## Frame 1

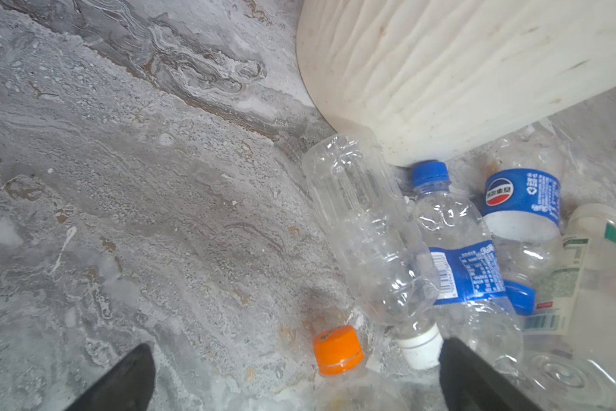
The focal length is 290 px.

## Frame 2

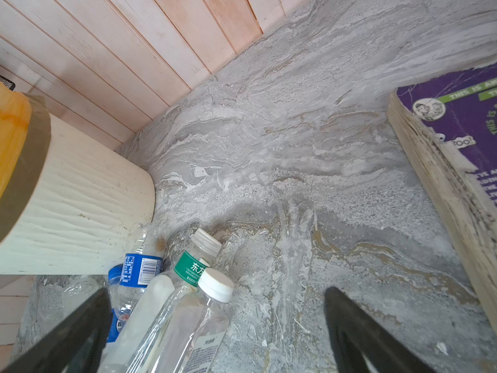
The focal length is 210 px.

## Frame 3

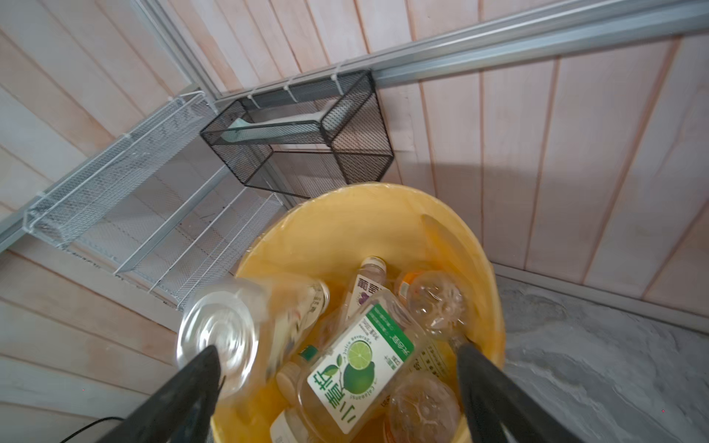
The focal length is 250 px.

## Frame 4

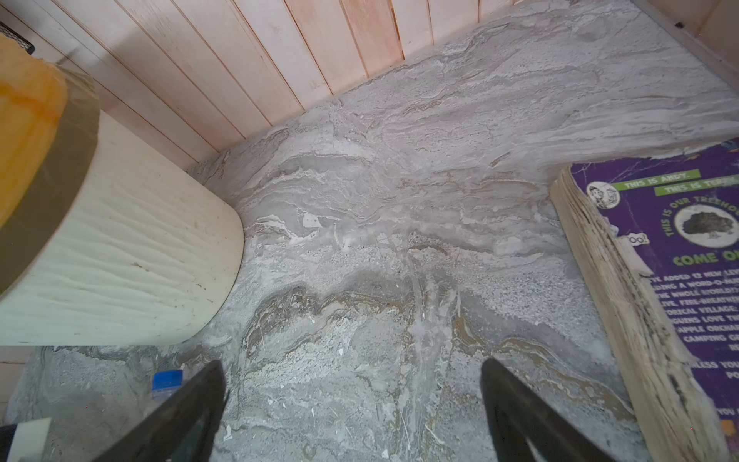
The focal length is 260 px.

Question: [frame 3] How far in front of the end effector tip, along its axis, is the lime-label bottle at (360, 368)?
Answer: 8.0 cm

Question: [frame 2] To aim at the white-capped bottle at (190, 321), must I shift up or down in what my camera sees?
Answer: down

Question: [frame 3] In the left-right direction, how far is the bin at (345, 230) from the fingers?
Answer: 1.5 cm right

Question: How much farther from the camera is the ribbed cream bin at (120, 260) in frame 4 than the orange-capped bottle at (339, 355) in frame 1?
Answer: 6.7 cm

